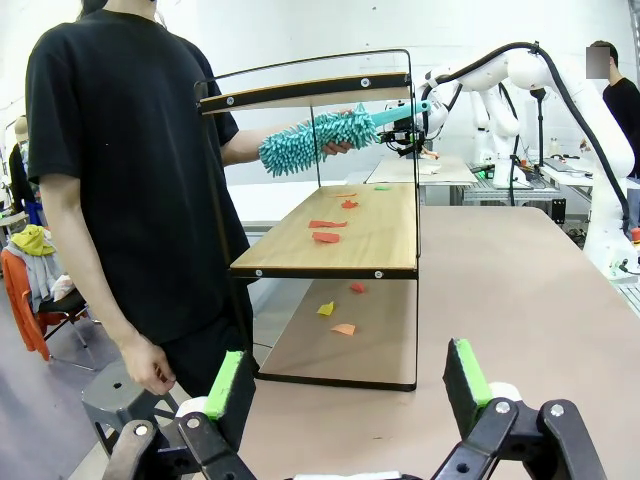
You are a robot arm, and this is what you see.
[request] farther from camera: the stool @ (116, 390) or the shelf @ (340, 235)? Tell me briefly.
[reply] My answer is the stool.
[request] Estimate the distance that separates the stool @ (116, 390) and the shelf @ (340, 235). Use cm. Tell me briefly.
[reply] They're about 108.1 centimeters apart.
[request] Of the two, pixel (448, 176) and pixel (162, 255), which one is farther back? Tell me briefly.
[reply] Pixel (448, 176) is more distant.
[request] If I drew a straight line from pixel (282, 14) to pixel (382, 421), how long would it be? Use cm. Tell me briefly.
[reply] It's about 364.7 centimeters.
